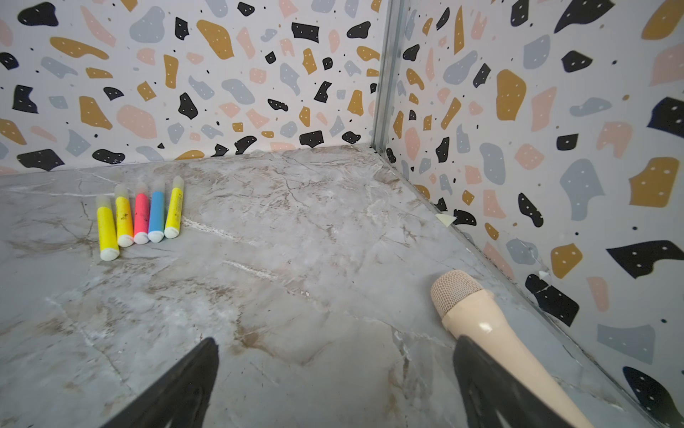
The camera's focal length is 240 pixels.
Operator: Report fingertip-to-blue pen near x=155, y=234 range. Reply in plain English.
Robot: The blue pen near x=155, y=234 is 0.291 m away.
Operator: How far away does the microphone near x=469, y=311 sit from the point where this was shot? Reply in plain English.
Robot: 0.194 m, roughly.
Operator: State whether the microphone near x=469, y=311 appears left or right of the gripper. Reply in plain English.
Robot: Right for the microphone near x=469, y=311.
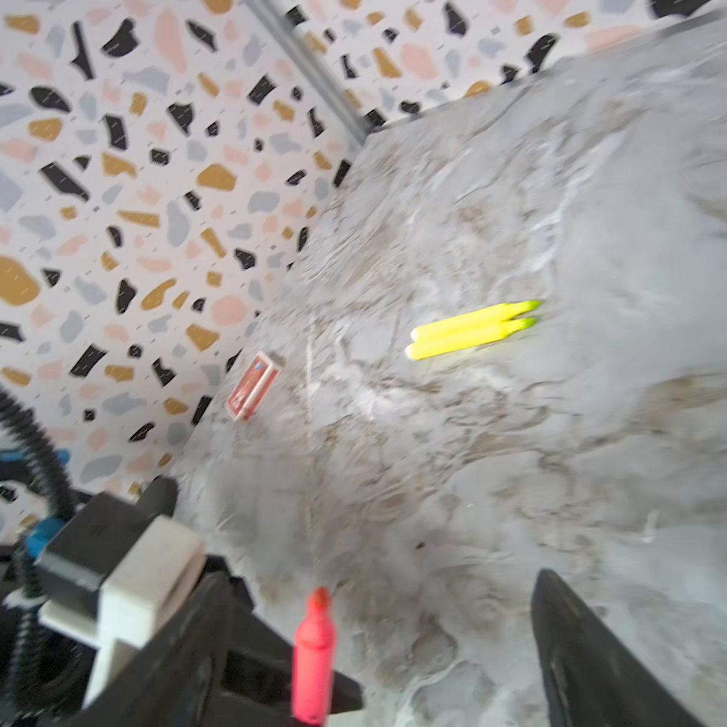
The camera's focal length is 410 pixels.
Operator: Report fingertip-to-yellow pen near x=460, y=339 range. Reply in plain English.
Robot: The yellow pen near x=460, y=339 is 0.279 m away.
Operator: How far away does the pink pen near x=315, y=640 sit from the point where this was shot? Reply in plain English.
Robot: 0.156 m, roughly.
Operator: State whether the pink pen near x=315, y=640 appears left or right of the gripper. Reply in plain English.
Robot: Left for the pink pen near x=315, y=640.
